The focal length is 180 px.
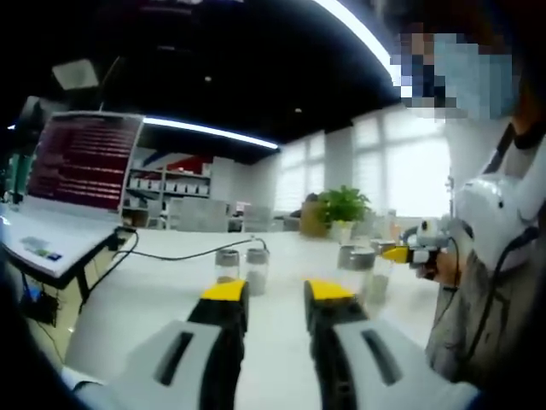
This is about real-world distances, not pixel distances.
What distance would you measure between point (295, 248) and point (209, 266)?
0.461 m

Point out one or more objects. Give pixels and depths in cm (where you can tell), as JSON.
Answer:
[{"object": "potted plant", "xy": [343, 205], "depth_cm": 110.3}, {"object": "person", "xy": [495, 282]}, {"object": "black cable", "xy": [176, 258]}, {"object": "open laptop", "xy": [81, 162]}]

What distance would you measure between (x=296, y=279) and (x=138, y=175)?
5.467m

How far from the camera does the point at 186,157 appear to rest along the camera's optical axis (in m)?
4.817

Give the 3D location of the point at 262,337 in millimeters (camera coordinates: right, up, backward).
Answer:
(-20, -183, -189)

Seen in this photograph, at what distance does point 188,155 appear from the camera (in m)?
4.857

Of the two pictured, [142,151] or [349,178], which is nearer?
[349,178]

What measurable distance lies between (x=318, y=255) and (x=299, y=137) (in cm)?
396.3

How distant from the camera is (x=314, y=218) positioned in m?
1.257

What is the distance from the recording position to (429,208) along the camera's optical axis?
1.749 meters

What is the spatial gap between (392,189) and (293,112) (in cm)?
234.9

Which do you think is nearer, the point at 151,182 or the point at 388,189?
the point at 388,189

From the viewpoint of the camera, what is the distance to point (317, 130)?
12.053 ft

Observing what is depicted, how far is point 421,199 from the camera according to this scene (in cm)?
186.0

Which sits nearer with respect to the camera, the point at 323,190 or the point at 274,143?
the point at 323,190

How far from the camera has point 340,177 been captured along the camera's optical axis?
312.8 cm

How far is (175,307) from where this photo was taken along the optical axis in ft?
0.723

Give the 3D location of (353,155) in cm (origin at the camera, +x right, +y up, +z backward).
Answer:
(137.9, 85.5, -290.1)
